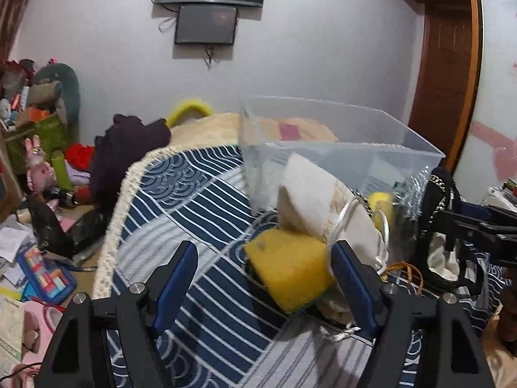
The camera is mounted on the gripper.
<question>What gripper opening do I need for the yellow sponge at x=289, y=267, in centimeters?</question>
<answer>Approx. 4.1 centimeters.</answer>
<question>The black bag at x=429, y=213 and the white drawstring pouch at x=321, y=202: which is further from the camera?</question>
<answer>The black bag.</answer>
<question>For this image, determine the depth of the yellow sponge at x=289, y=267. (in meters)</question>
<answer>Approx. 0.112 meters.</answer>
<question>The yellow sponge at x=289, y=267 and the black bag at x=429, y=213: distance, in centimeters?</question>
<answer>Approx. 13.6 centimeters.</answer>
